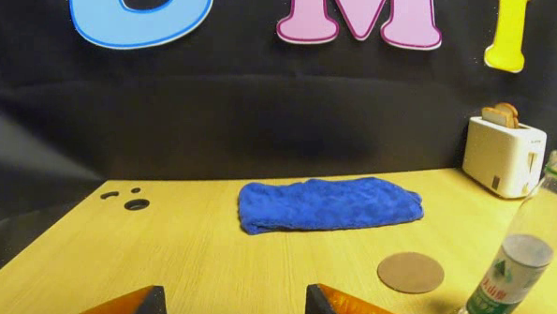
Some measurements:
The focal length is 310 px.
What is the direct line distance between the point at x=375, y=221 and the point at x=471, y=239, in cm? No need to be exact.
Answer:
~18 cm
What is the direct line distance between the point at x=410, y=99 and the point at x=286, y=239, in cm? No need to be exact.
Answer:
~41 cm
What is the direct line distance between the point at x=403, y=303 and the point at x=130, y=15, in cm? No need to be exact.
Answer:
~66 cm
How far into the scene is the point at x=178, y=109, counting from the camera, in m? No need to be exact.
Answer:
~0.56 m
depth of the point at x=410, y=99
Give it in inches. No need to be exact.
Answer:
~23 in
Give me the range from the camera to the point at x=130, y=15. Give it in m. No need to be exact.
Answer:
~0.44 m
